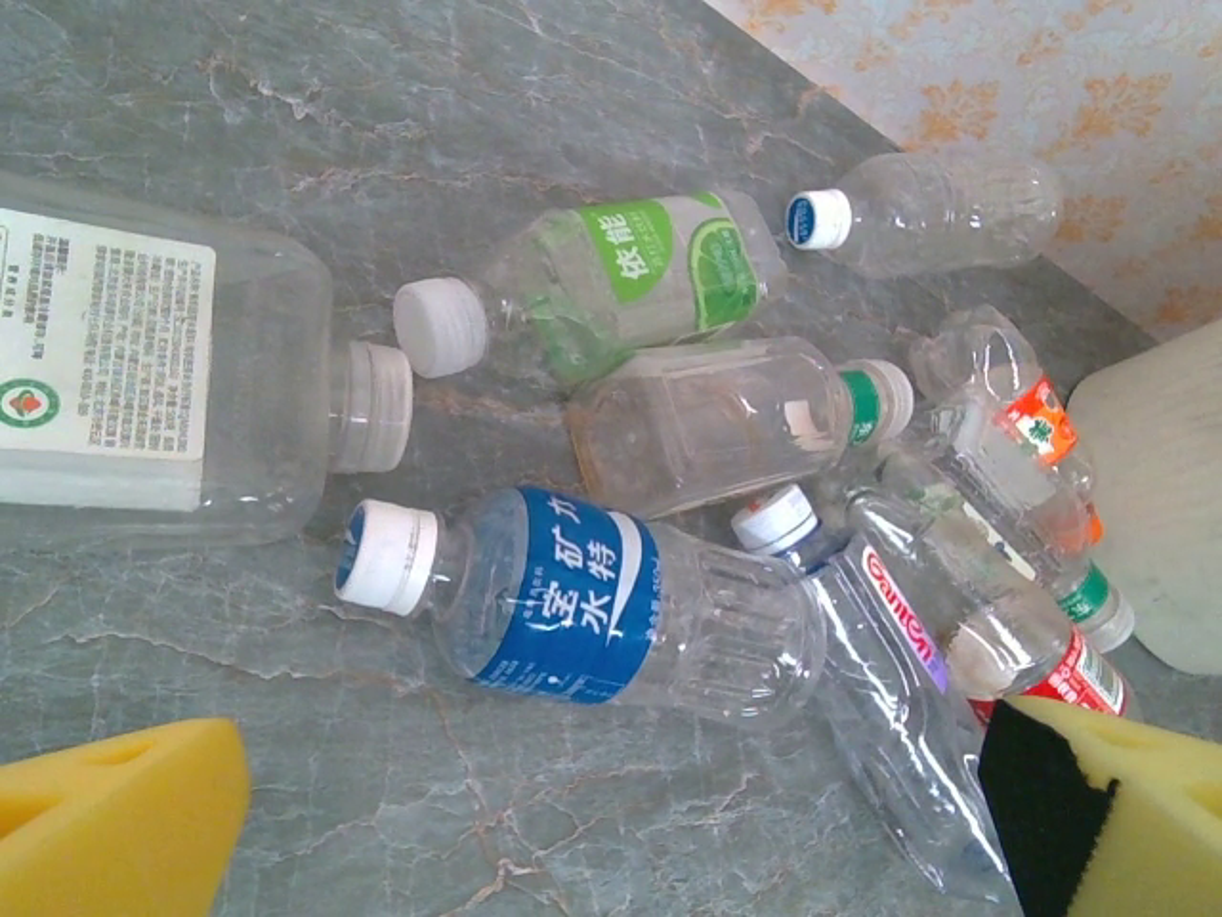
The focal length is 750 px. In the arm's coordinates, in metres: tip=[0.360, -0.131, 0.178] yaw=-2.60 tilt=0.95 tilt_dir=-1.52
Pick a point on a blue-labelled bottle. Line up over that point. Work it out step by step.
Blue-labelled bottle: pixel (558, 597)
Where the gripper would land: (317, 739)
Offset right in the picture ≈ 0.047 m
Offset up in the picture ≈ 0.037 m
Picture right, in the arm's axes = (cos(yaw), sin(yaw)) = (cos(-2.60), sin(-2.60)) = (-0.857, -0.516)
Picture up, in the arm's axes = (-sin(yaw), cos(yaw)) = (0.516, -0.857)
Move = offset right × picture right + offset up × picture up = 0.047 × (-0.857, -0.516) + 0.037 × (0.516, -0.857) = (-0.021, -0.056) m
Target = tip + move = (0.360, -0.131) + (-0.021, -0.056) = (0.339, -0.187) m
Distance to move = √((-0.021)² + (-0.056)²) = 0.060 m
Already lined up (within 0.02 m)? 0.060 ≥ 0.02, so no
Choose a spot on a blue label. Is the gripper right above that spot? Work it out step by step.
Blue label: pixel (579, 639)
Where the gripper would land: (317, 739)
Offset right in the picture ≈ 0.055 m
Offset up in the picture ≈ 0.026 m
Picture right, in the arm's axes = (cos(yaw), sin(yaw)) = (cos(-2.60), sin(-2.60)) = (-0.857, -0.516)
Picture up, in the arm's axes = (-sin(yaw), cos(yaw)) = (0.516, -0.857)
Move = offset right × picture right + offset up × picture up = 0.055 × (-0.857, -0.516) + 0.026 × (0.516, -0.857) = (-0.034, -0.051) m
Target = tip + move = (0.360, -0.131) + (-0.034, -0.051) = (0.326, -0.182) m
Distance to move = √((-0.034)² + (-0.051)²) = 0.061 m
Lined up (within 0.02 m)? 0.061 ≥ 0.02, so no
